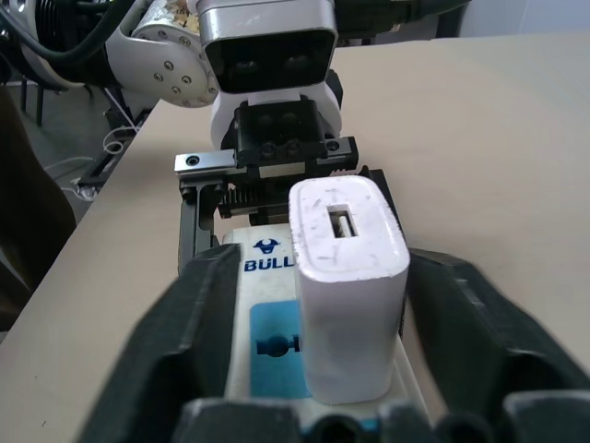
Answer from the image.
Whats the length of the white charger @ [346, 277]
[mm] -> Looks like 61 mm.
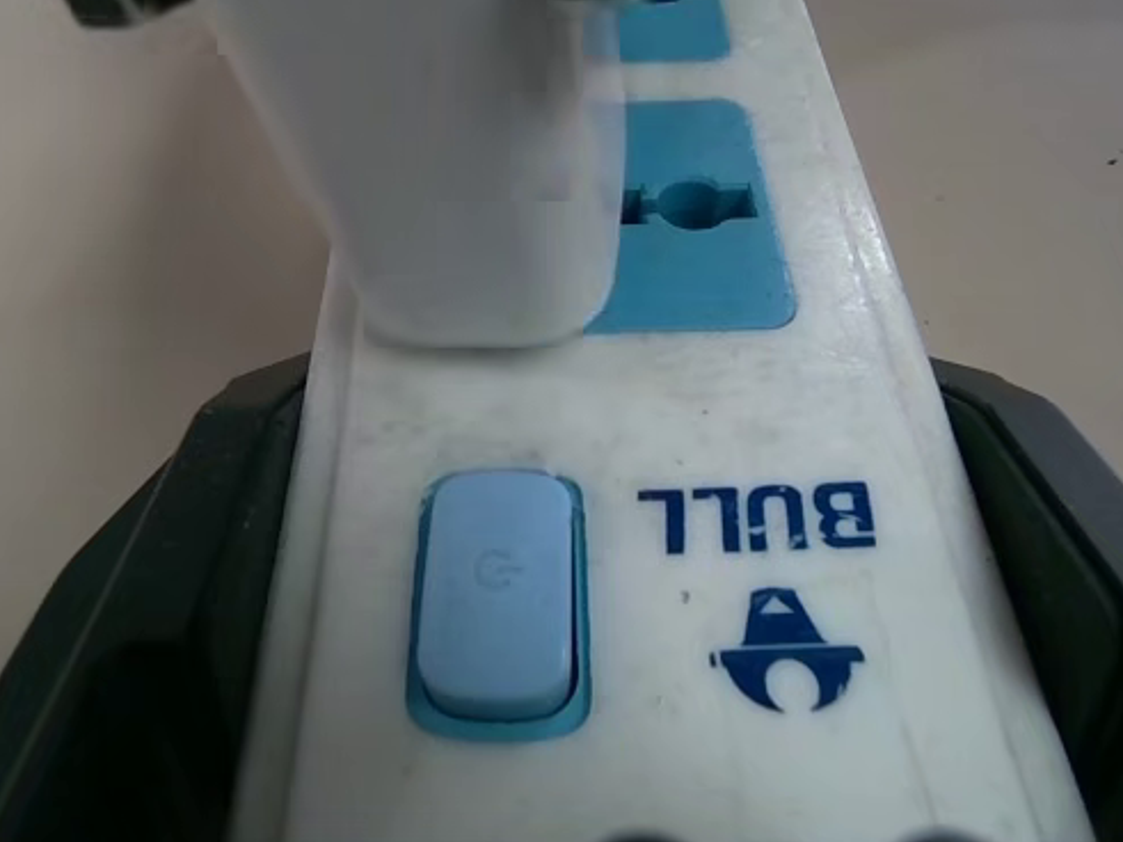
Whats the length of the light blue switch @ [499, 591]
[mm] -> Looks like 18 mm.
